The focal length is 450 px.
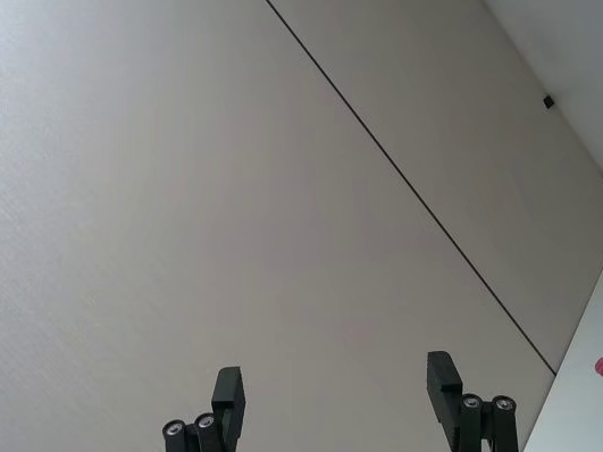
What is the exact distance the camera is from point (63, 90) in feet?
1.322

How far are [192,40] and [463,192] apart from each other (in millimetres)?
386

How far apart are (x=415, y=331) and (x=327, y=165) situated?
8.33 inches

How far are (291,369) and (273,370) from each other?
19 millimetres

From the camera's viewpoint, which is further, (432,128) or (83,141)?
(432,128)

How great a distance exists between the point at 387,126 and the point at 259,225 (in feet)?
0.730

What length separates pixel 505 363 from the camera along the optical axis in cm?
55.0

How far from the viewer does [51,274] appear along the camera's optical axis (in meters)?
0.360

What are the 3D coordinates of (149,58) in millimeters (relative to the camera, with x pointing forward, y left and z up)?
(443, 149, 165)

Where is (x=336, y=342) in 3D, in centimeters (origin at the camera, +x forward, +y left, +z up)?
(44.9, -3.6, -11.7)

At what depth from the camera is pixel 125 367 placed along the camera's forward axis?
0.360 metres

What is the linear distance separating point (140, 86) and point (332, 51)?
9.35 inches

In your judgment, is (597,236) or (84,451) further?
(597,236)

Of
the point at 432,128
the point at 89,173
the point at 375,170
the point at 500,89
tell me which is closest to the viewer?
the point at 89,173

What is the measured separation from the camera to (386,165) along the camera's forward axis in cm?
54.5

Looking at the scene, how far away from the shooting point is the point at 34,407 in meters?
0.325

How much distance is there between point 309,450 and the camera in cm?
40.5

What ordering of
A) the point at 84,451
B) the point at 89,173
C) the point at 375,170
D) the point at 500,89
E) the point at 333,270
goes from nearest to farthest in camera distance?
the point at 84,451 → the point at 89,173 → the point at 333,270 → the point at 375,170 → the point at 500,89

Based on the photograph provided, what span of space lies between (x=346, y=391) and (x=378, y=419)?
0.047 meters

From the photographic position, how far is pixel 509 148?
0.675 meters

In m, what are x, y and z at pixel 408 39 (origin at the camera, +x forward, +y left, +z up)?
(0.626, -0.151, 0.264)

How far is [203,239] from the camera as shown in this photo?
16.76 inches

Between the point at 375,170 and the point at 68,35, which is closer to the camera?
the point at 68,35
